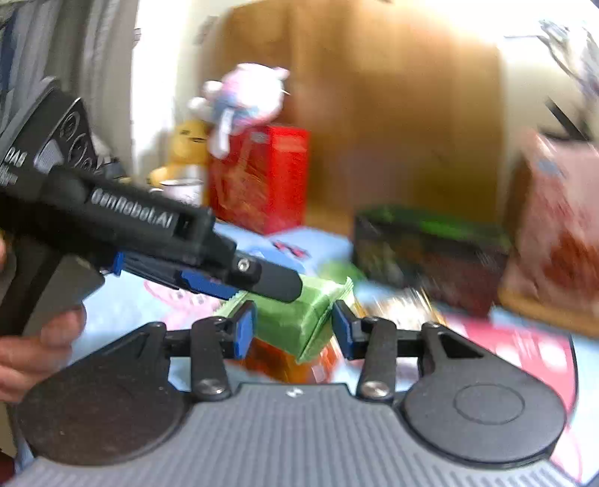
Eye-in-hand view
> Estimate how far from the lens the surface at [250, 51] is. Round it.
Around 0.55 m
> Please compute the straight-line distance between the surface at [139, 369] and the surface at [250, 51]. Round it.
Around 0.69 m
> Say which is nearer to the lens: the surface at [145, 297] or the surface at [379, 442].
The surface at [379, 442]
